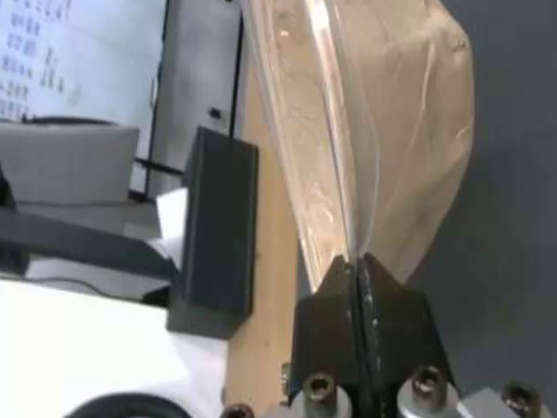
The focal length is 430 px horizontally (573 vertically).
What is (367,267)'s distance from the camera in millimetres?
135

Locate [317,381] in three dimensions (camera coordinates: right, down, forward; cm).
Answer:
(0.9, 3.0, 9.7)

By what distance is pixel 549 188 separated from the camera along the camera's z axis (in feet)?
0.604

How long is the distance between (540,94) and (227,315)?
42.3 cm

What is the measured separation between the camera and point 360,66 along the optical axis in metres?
0.137

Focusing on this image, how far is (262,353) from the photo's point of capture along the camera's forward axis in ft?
1.623

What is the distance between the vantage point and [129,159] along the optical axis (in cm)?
185.5

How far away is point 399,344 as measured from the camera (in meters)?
0.105

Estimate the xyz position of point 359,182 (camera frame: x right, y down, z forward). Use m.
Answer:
(0.027, -0.006, 0.140)

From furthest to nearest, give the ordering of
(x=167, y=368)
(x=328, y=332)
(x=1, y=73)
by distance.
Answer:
(x=1, y=73), (x=167, y=368), (x=328, y=332)

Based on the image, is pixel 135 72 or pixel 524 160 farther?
pixel 135 72

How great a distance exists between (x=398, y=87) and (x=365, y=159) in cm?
2.4

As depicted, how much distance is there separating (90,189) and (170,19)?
4.694 ft

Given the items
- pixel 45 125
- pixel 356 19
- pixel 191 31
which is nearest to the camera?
pixel 356 19

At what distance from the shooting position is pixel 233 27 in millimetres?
3162

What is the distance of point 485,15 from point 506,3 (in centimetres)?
1.4

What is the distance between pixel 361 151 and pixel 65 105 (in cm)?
263.2

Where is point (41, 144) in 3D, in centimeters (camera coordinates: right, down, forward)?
(-80.2, -16.0, 154.1)

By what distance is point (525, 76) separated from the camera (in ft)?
0.681

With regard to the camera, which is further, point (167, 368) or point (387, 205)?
point (167, 368)

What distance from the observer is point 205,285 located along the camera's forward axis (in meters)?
0.531

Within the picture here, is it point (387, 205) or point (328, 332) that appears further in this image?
point (387, 205)

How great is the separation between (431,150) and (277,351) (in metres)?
0.326
